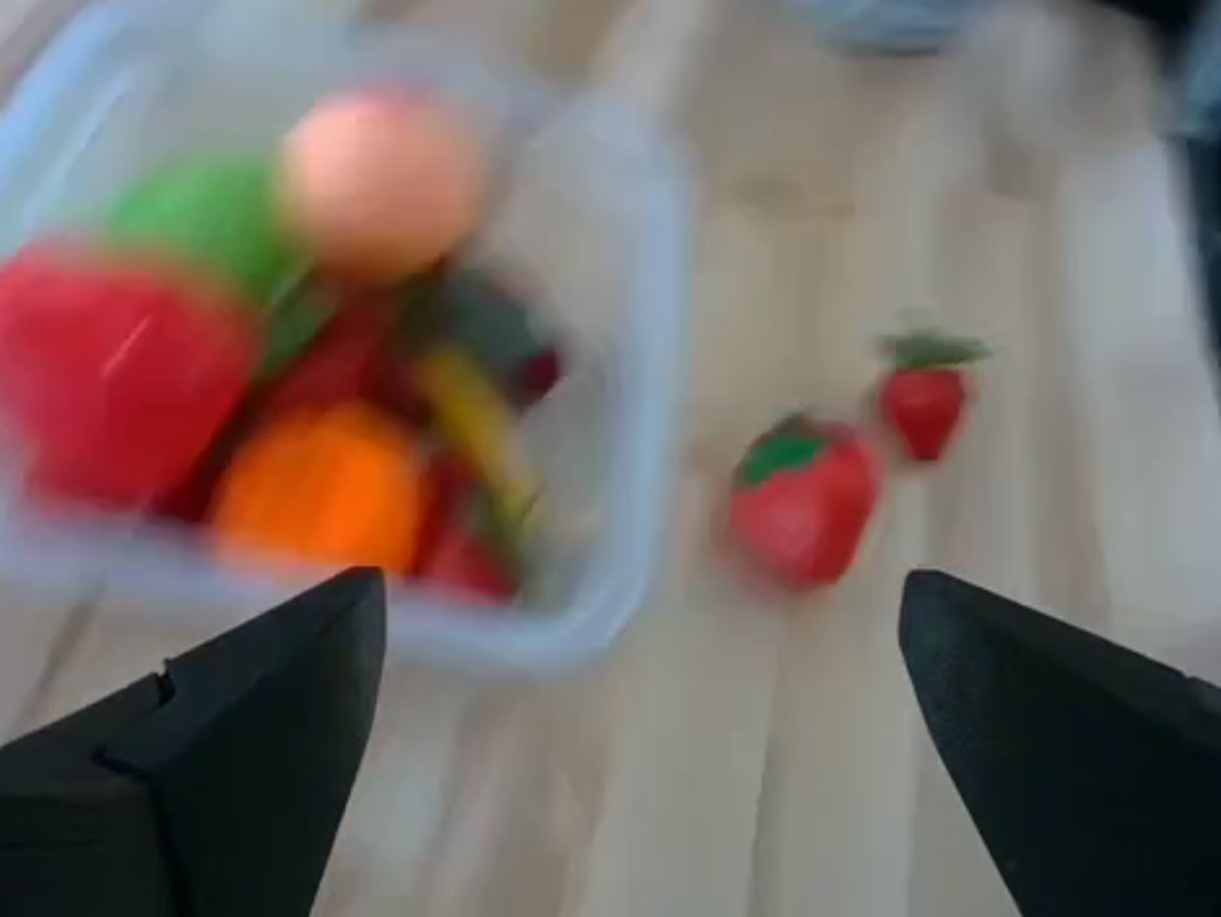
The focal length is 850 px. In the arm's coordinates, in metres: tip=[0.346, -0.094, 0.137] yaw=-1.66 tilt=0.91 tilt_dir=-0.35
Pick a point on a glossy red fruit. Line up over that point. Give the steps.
Glossy red fruit: pixel (92, 362)
Spot straight below the gripper: (452, 775)
Offset right in the image ~ -0.093 m
Offset up in the image ~ 0.066 m
Image right, in the arm's axes = (cos(yaw), sin(yaw)) = (cos(-1.66), sin(-1.66)) = (-0.089, -0.996)
Image up, in the arm's axes = (-sin(yaw), cos(yaw)) = (0.996, -0.089)
Move = offset right * image right + offset up * image up = -0.093 * (-0.089, -0.996) + 0.066 * (0.996, -0.089) = (0.074, 0.087) m
Target = tip + move = (0.346, -0.094) + (0.074, 0.087) = (0.420, -0.007) m
Distance to move = sqrt(0.074**2 + 0.087**2) = 0.114 m
Lined up before moving (within 0.02 m)? 0.114 >= 0.02, so no
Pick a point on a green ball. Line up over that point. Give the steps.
Green ball: pixel (196, 214)
Spot straight below the gripper: (452, 775)
Offset right in the image ~ -0.086 m
Offset up in the image ~ 0.125 m
Image right, in the arm's axes = (cos(yaw), sin(yaw)) = (cos(-1.66), sin(-1.66)) = (-0.089, -0.996)
Image up, in the arm's axes = (-sin(yaw), cos(yaw)) = (0.996, -0.089)
Move = offset right * image right + offset up * image up = -0.086 * (-0.089, -0.996) + 0.125 * (0.996, -0.089) = (0.132, 0.075) m
Target = tip + move = (0.346, -0.094) + (0.132, 0.075) = (0.478, -0.019) m
Distance to move = sqrt(0.132**2 + 0.075**2) = 0.152 m
Lined up before moving (within 0.02 m)? 0.152 >= 0.02, so no
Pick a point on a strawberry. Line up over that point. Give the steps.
Strawberry: pixel (923, 388)
Spot straight below the gripper: (452, 775)
Offset right in the image ~ 0.150 m
Offset up in the image ~ 0.131 m
Image right, in the arm's axes = (cos(yaw), sin(yaw)) = (cos(-1.66), sin(-1.66)) = (-0.089, -0.996)
Image up, in the arm's axes = (-sin(yaw), cos(yaw)) = (0.996, -0.089)
Move = offset right * image right + offset up * image up = 0.150 * (-0.089, -0.996) + 0.131 * (0.996, -0.089) = (0.117, -0.161) m
Target = tip + move = (0.346, -0.094) + (0.117, -0.161) = (0.463, -0.255) m
Distance to move = sqrt(0.117**2 + (-0.161)**2) = 0.199 m
Lined up before moving (within 0.02 m)? 0.199 >= 0.02, so no
